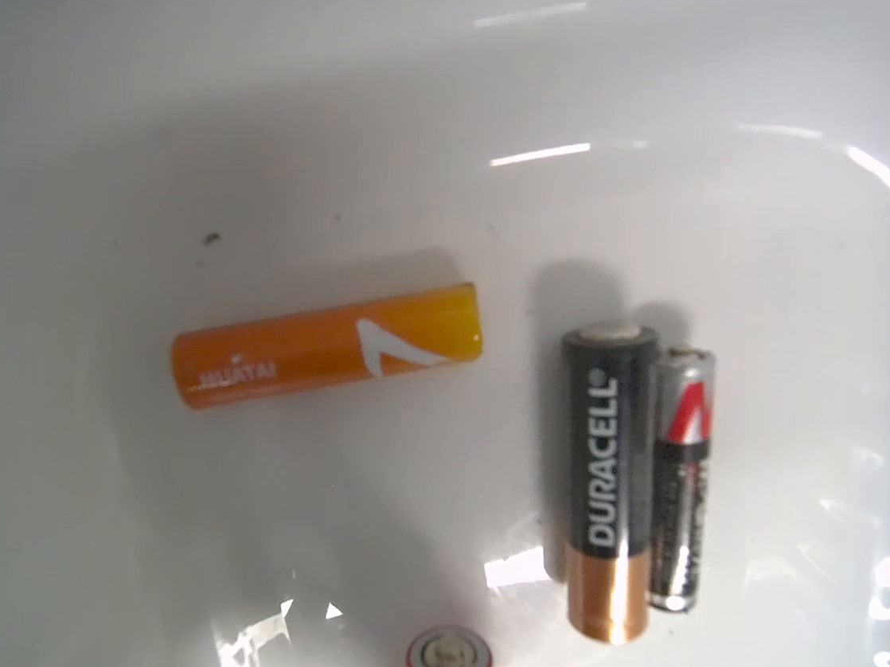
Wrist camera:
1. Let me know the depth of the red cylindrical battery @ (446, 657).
around 8.5cm
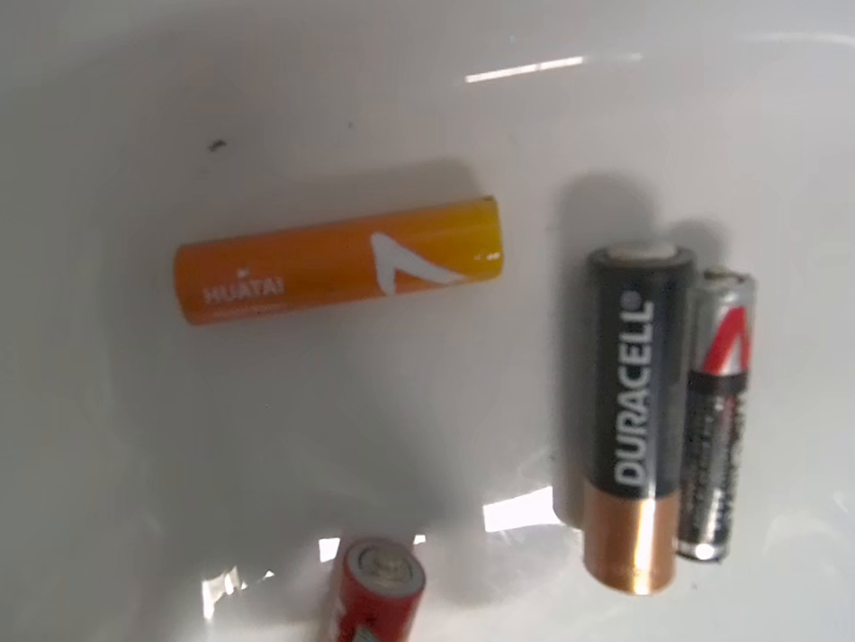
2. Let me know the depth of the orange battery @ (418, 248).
around 8.3cm
